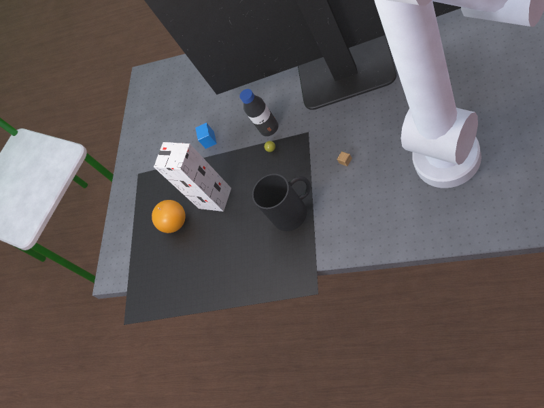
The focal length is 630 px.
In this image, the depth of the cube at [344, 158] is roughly 4 feet.
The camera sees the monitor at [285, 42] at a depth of 4 feet.
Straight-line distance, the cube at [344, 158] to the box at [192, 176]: 1 foot.
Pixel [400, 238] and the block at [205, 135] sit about 2 feet from each other.
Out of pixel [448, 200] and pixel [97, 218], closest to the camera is pixel [448, 200].
